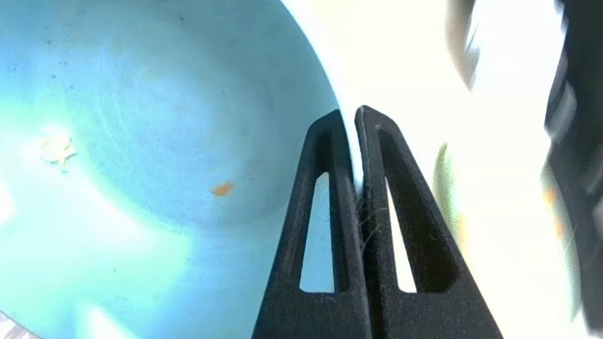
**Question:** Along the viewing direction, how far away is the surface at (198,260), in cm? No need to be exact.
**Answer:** 18

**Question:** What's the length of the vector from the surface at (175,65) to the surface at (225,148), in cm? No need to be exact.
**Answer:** 3

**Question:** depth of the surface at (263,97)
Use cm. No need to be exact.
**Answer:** 15

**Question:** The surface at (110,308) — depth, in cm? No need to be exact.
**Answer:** 16

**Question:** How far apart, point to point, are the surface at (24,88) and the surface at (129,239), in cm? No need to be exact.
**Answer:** 6

